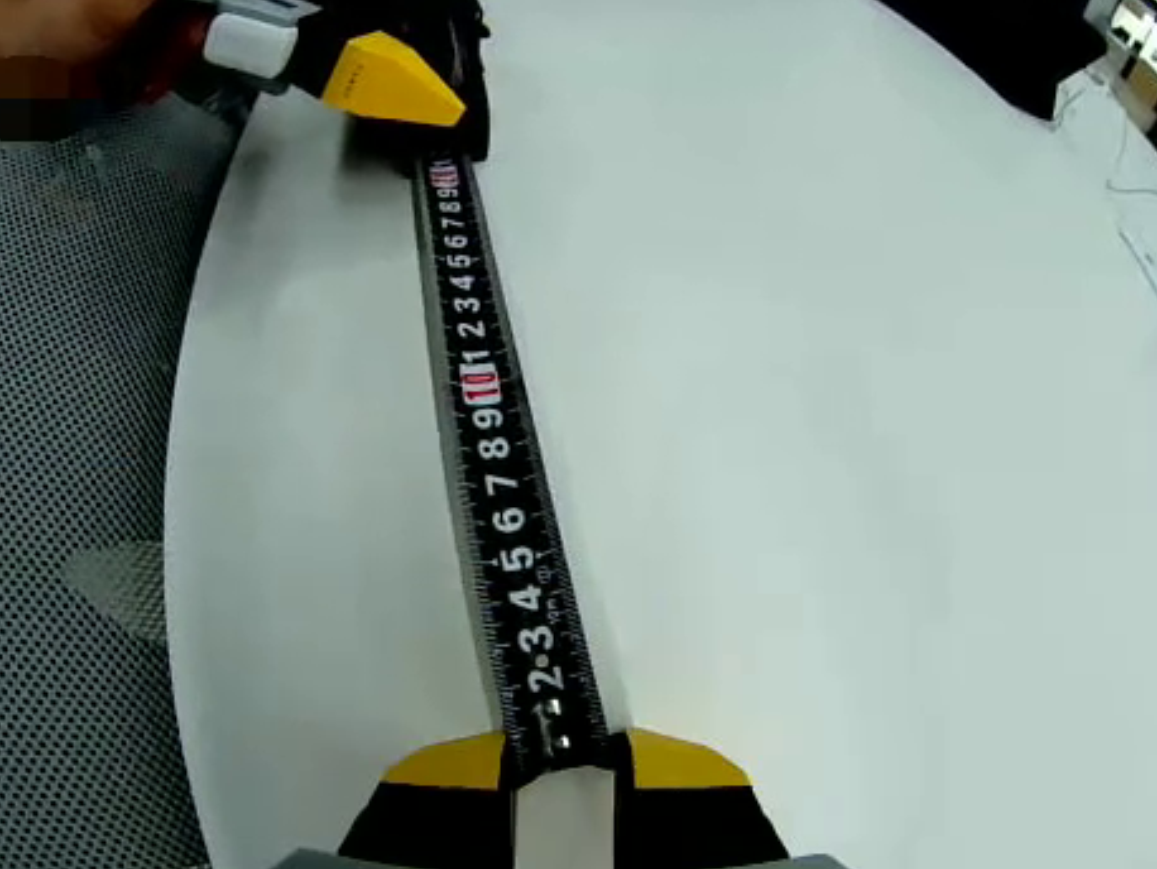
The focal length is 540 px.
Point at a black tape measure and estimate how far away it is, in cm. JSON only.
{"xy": [519, 582], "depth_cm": 12.0}
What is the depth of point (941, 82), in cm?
23.8
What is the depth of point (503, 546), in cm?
12.3
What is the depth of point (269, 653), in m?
0.134
